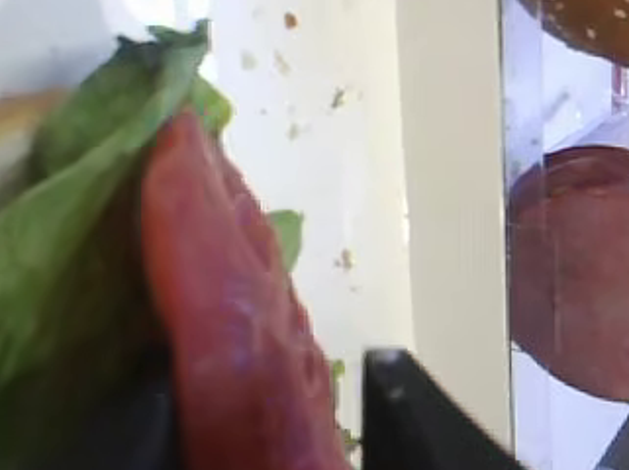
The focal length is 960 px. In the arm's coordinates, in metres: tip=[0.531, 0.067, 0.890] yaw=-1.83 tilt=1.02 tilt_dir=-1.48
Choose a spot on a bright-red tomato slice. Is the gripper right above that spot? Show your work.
Bright-red tomato slice: at (263, 455)
Going straight down, the gripper lands at: (276, 416)
Offset right in the image: about -0.011 m
Offset up in the image: about 0.000 m
Image right, in the arm's axes = (cos(yaw), sin(yaw)) = (cos(-1.83), sin(-1.83)) = (-0.256, -0.967)
Image up, in the arm's axes = (-sin(yaw), cos(yaw)) = (0.967, -0.256)
Move = offset right * image right + offset up * image up = -0.011 * (-0.256, -0.967) + 0.000 * (0.967, -0.256) = (0.003, 0.011) m
New position = tip + move = (0.531, 0.067) + (0.003, 0.011) = (0.534, 0.078) m
Distance to move = sqrt(0.003^2 + 0.011^2) = 0.011 m
Lined up (within 0.02 m)? 0.011 < 0.02, so yes
